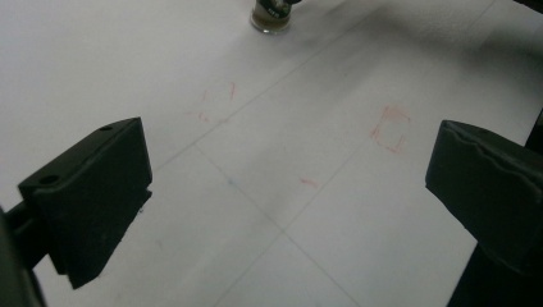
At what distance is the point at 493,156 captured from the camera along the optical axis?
0.219ft

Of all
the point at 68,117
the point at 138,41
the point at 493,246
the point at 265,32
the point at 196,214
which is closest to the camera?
the point at 493,246

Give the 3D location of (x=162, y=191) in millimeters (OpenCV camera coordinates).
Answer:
(-75, 26, 189)

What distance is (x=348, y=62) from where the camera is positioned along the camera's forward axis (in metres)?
0.276

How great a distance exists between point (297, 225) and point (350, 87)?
143 mm

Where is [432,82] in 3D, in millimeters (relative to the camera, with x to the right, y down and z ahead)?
(162, -72, 280)

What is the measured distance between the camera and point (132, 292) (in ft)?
0.520

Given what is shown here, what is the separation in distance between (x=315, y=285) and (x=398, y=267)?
60 mm

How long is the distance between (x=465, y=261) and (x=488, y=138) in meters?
0.167

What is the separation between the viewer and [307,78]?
258mm

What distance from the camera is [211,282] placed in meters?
0.167

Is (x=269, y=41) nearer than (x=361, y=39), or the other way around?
(x=269, y=41)

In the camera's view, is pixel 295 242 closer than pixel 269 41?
Yes

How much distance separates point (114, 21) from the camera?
258mm

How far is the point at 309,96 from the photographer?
0.247 metres

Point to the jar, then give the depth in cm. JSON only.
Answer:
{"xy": [269, 14], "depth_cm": 26.2}

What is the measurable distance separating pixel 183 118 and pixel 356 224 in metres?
0.153

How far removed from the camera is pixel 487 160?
6.8cm
